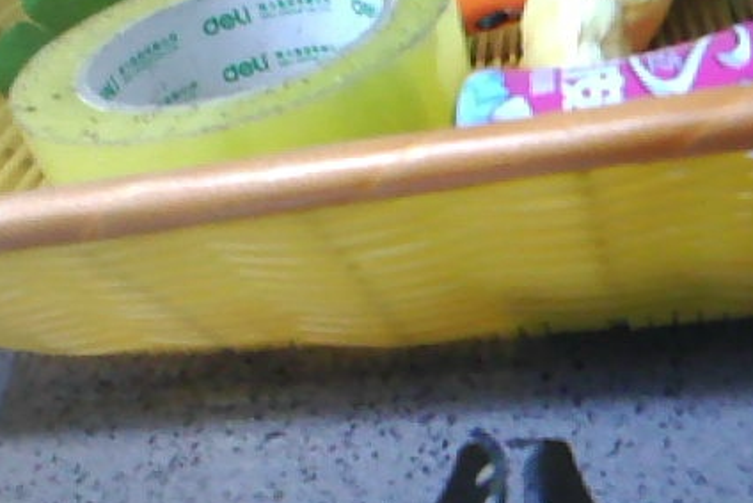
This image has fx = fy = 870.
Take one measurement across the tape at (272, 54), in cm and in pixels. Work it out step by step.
Real size ≈ 11.1 cm
Edges: (11, 95), (460, 25)
Size in the image = √((460 − 11)² + (95 − 25)²) = 454 px
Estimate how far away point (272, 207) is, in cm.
13.3
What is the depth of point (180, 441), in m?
0.19
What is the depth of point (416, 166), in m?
0.12
